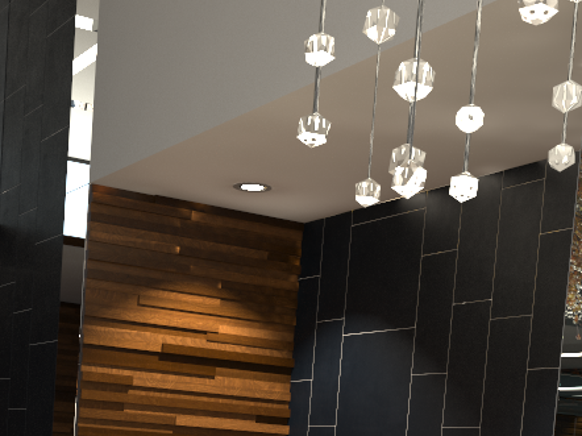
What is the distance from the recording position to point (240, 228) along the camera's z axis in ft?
21.0

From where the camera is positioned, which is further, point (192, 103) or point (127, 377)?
point (127, 377)

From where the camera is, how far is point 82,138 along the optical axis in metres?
6.09

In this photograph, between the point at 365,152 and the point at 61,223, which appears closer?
the point at 365,152

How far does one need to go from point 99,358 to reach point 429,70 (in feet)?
15.0

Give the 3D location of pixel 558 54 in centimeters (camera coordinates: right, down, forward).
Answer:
(83, -48, 401)

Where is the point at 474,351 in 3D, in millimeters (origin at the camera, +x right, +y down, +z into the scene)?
(828, 588, 5270)

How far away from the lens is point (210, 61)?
5037 mm

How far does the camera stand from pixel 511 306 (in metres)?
5.14

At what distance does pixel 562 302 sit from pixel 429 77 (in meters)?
3.62

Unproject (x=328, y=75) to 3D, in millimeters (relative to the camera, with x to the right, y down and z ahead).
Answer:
(121, -465, 4278)

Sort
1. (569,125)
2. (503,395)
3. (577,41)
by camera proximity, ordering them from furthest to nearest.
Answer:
(503,395), (569,125), (577,41)

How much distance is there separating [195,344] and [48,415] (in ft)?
2.89

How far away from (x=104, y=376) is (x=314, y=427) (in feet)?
3.92

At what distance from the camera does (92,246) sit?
5.89 meters

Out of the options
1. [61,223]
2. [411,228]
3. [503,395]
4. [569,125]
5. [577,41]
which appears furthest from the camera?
[61,223]

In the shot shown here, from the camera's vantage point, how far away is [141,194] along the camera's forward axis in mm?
6092

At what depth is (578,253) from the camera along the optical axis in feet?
10.3

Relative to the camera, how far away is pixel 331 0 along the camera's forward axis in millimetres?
4346

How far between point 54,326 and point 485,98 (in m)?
2.70

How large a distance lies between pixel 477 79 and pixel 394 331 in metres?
1.81

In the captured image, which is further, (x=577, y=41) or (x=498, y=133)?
(x=498, y=133)

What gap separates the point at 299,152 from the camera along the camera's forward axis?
5227 mm
